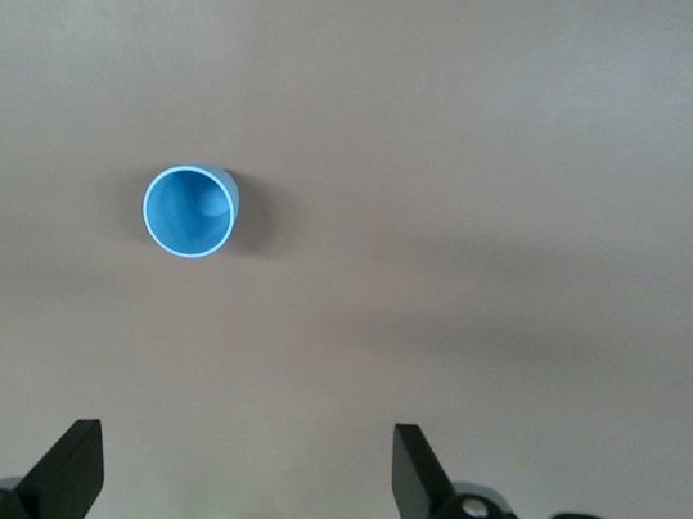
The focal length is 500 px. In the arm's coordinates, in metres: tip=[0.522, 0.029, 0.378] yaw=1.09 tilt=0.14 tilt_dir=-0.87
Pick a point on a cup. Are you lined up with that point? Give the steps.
Cup: at (192, 199)
Going straight down, the gripper lands at: (290, 221)
Gap right in the image ≈ -0.102 m
Gap up in the image ≈ 0.023 m
Image right, in the arm's axes = (cos(yaw), sin(yaw)) = (cos(1.09), sin(1.09)) = (0.462, 0.887)
Image up, in the arm's axes = (-sin(yaw), cos(yaw)) = (-0.887, 0.462)
Move = gap right * image right + gap up * image up = -0.102 * (0.462, 0.887) + 0.023 * (-0.887, 0.462) = (-0.068, -0.080) m
Target = tip + move = (0.522, 0.029) + (-0.068, -0.080) = (0.454, -0.051) m
Distance to move = sqrt((-0.068)^2 + (-0.080)^2) = 0.105 m
Lined up (within 0.02 m)? 0.105 >= 0.02, so no
